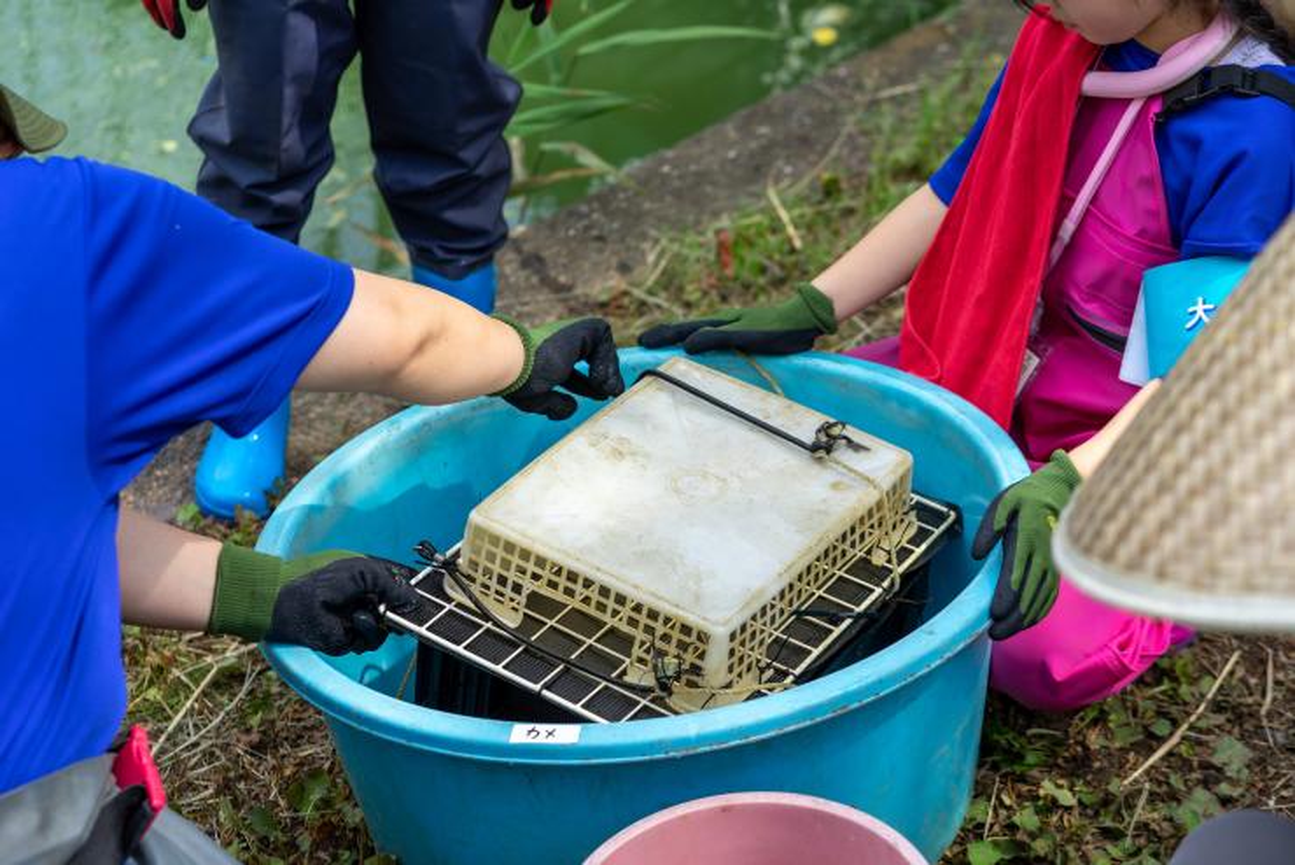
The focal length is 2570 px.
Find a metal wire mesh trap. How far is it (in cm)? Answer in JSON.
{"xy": [681, 548], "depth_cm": 208.9}
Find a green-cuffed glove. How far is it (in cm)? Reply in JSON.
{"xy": [307, 597], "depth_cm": 204.3}
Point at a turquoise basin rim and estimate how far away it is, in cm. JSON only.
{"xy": [678, 727], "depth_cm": 189.9}
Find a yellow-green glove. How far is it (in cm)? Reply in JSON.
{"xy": [753, 326], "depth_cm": 238.6}
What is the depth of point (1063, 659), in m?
2.247
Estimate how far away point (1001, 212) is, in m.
2.301
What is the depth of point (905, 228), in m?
2.448
